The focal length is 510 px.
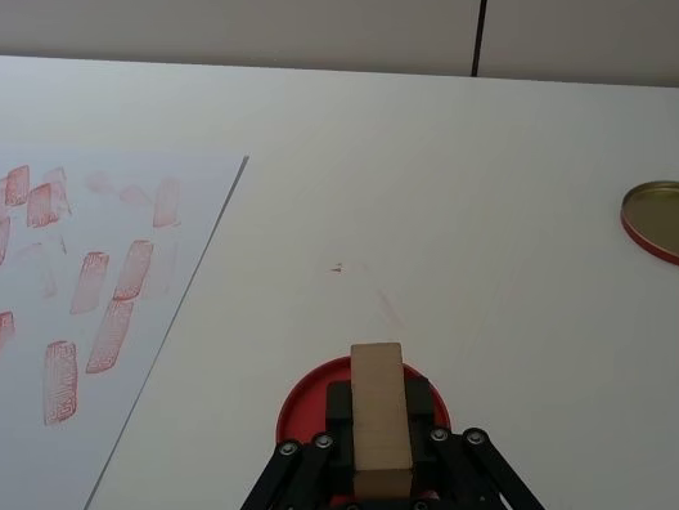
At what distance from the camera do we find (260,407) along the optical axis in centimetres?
21.1

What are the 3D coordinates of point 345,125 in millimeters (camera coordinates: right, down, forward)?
(4, -88, 347)

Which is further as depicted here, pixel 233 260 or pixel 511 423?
pixel 233 260

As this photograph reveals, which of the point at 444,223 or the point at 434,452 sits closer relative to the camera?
the point at 434,452

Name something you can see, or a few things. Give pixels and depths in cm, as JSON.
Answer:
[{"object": "stamp", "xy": [377, 393], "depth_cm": 16.0}]

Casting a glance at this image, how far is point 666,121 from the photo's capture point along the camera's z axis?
33.4 cm

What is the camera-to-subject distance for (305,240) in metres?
0.277

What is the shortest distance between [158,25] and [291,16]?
0.109 meters

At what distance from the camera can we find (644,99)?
1.160 ft

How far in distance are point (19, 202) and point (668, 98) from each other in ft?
1.432

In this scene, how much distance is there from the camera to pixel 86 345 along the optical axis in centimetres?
23.7

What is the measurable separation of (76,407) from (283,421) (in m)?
0.090

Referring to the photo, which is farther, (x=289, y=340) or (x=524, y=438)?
(x=289, y=340)

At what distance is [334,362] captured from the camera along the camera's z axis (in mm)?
210

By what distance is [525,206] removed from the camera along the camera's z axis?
28.6 centimetres

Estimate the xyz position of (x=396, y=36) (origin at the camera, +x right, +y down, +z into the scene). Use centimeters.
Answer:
(4.4, -16.5, 38.5)

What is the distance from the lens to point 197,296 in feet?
0.833

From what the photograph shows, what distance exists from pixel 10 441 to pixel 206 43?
12.63 inches
